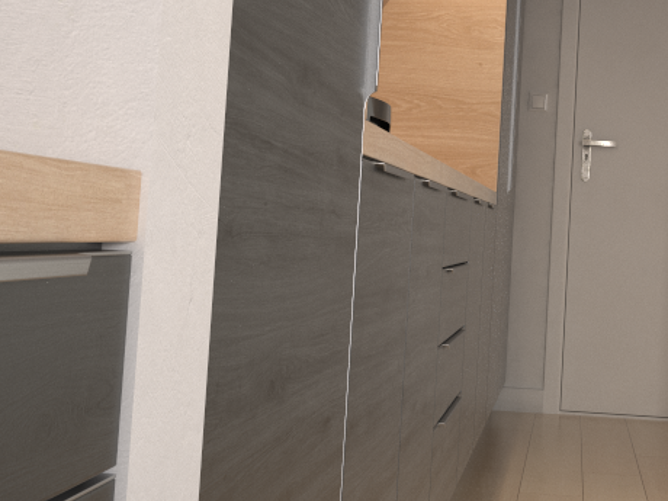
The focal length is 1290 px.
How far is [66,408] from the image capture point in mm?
683

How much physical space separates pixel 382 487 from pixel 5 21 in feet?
3.92

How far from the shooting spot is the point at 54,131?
2.55 ft

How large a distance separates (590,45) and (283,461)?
428cm

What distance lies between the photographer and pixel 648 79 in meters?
5.16

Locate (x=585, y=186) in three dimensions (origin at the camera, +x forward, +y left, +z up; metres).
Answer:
(5.21, -1.03, 0.26)

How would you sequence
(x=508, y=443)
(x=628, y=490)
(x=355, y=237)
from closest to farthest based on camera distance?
(x=355, y=237) → (x=628, y=490) → (x=508, y=443)

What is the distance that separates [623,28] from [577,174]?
64 centimetres

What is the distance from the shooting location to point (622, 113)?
5.18m

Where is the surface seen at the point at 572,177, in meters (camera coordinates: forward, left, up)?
(5.22, -0.98, 0.29)

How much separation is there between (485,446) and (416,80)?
1264mm

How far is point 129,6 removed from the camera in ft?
2.52

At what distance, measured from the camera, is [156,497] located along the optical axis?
83cm

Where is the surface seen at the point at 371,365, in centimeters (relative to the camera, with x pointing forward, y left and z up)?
(167, -5, -15)

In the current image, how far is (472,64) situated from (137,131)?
3390 mm

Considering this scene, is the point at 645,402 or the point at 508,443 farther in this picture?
the point at 645,402

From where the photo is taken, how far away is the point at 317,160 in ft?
4.11

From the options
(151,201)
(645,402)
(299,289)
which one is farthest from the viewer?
(645,402)

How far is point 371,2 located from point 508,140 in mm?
3141

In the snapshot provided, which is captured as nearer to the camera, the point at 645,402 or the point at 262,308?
the point at 262,308

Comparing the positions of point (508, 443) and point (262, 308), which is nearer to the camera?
point (262, 308)

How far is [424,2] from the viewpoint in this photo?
4097mm

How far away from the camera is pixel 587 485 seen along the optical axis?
12.4ft
